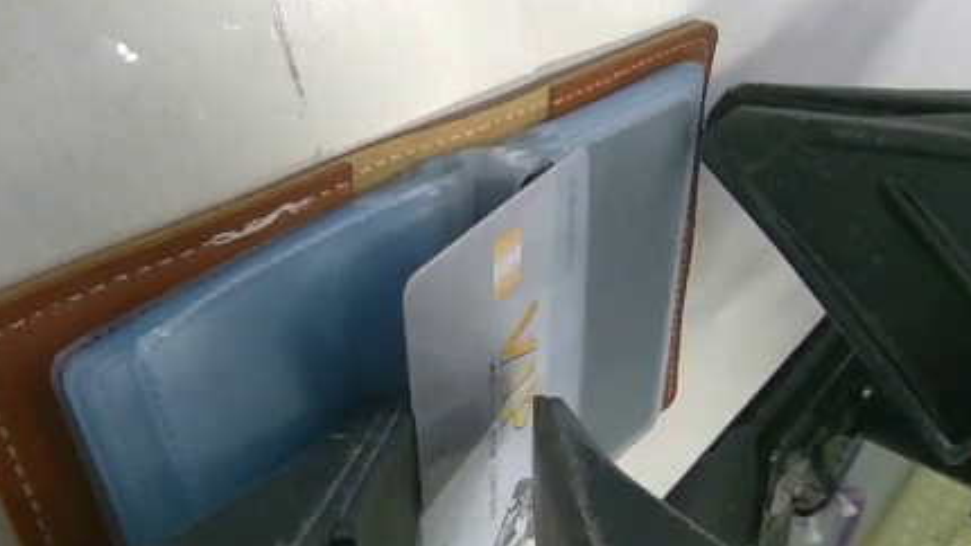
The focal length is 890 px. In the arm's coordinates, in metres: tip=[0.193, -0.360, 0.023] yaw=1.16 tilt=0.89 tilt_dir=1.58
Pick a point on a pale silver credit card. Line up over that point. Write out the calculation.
Pale silver credit card: pixel (495, 305)
Where the gripper would land: (462, 390)
Error right in the image ≈ 0.006 m
Error up in the image ≈ 0.014 m
Image right, in the arm's axes = (cos(yaw), sin(yaw)) = (cos(1.16), sin(1.16)) = (0.399, 0.917)
Image up, in the arm's axes = (-sin(yaw), cos(yaw)) = (-0.917, 0.399)
Move = error right × image right + error up × image up = 0.006 × (0.399, 0.917) + 0.014 × (-0.917, 0.399) = (-0.010, 0.011) m
Target = tip + move = (0.193, -0.360) + (-0.010, 0.011) = (0.183, -0.349) m
Distance to move = √((-0.010)² + 0.011²) = 0.015 m
Lined up already (within 0.02 m)? 0.015 < 0.02, so yes
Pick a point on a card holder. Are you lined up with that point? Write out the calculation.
Card holder: pixel (233, 373)
Where the gripper would land: (462, 390)
Error right in the image ≈ -0.039 m
Error up in the image ≈ 0.024 m
Image right, in the arm's axes = (cos(yaw), sin(yaw)) = (cos(1.16), sin(1.16)) = (0.399, 0.917)
Image up, in the arm's axes = (-sin(yaw), cos(yaw)) = (-0.917, 0.399)
Move = error right × image right + error up × image up = -0.039 × (0.399, 0.917) + 0.024 × (-0.917, 0.399) = (-0.038, -0.026) m
Target = tip + move = (0.193, -0.360) + (-0.038, -0.026) = (0.155, -0.386) m
Distance to move = √((-0.038)² + (-0.026)²) = 0.046 m
Lined up (within 0.02 m)? 0.046 ≥ 0.02, so no
